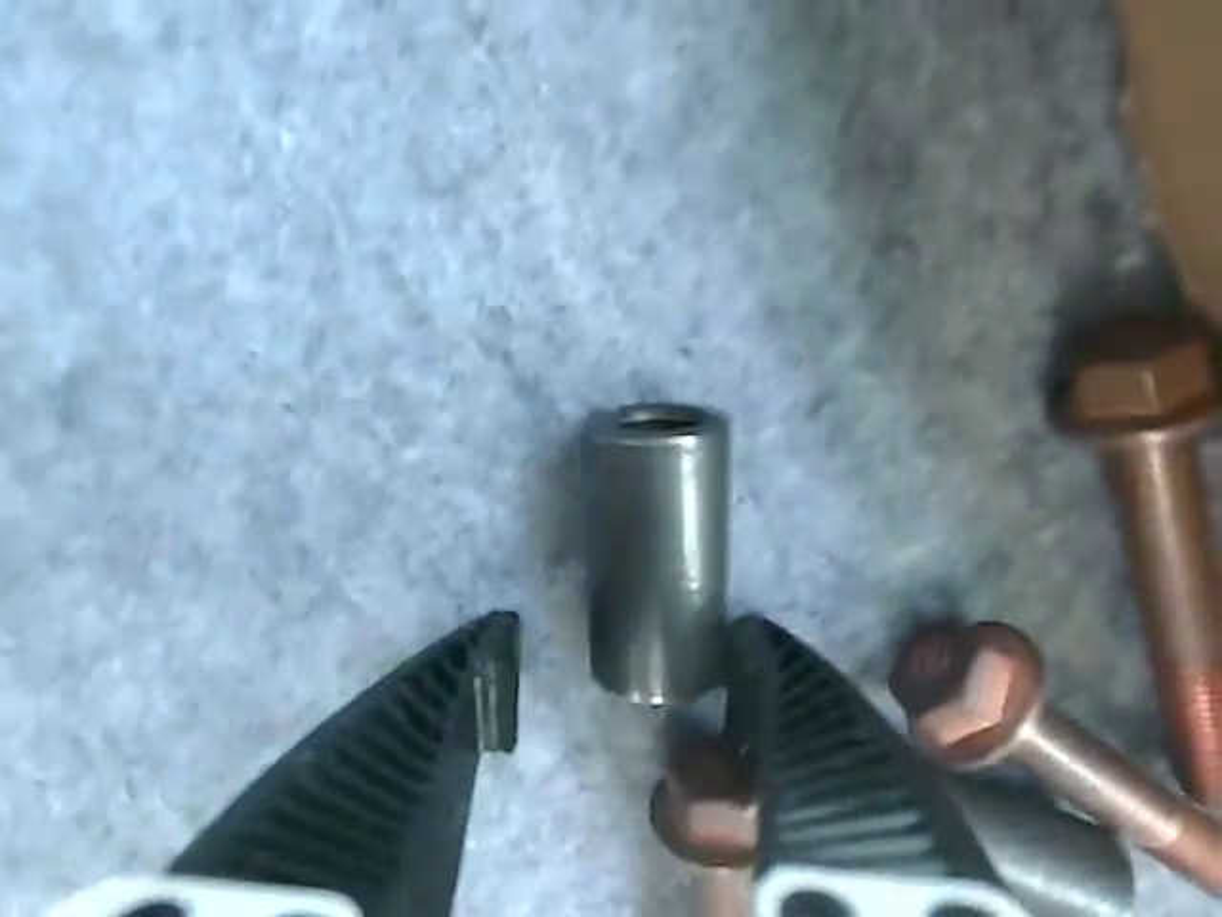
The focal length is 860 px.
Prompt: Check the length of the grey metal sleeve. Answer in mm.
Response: 37 mm

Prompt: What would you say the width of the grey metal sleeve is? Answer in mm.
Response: 17 mm

